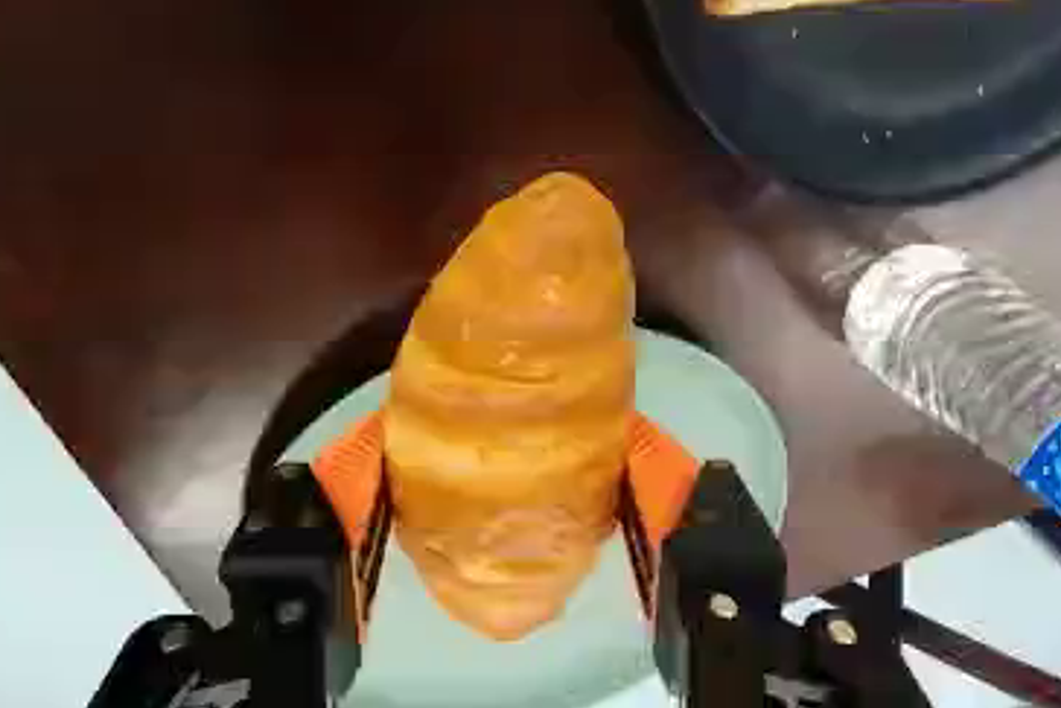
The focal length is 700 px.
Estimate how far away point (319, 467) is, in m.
0.16
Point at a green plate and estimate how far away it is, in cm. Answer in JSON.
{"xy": [429, 677], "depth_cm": 35.4}
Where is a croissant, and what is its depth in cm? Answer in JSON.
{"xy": [514, 365], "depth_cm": 15.1}
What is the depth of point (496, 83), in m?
0.23
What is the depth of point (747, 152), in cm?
24.9
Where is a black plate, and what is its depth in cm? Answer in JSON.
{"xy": [922, 100], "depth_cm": 26.4}
